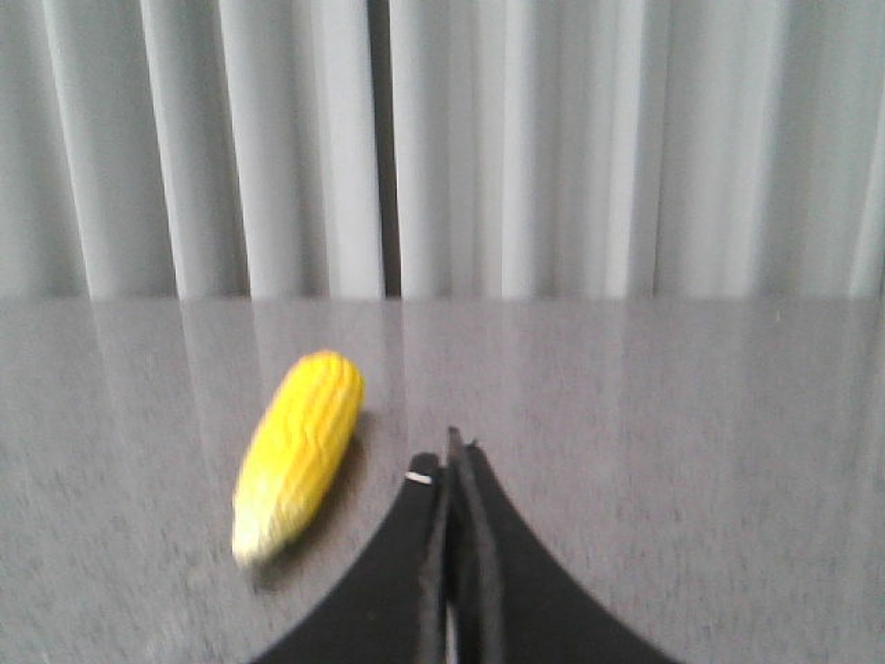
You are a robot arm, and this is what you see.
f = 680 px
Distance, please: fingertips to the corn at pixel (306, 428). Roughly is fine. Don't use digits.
twenty-six centimetres

